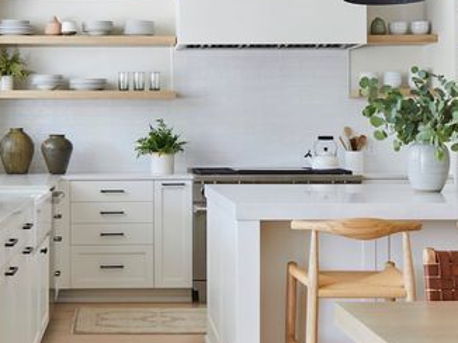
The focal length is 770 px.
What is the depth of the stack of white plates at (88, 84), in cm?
557.0
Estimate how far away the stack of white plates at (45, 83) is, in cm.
557.4
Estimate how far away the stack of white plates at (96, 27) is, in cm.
556.2
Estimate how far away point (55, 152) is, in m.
5.45
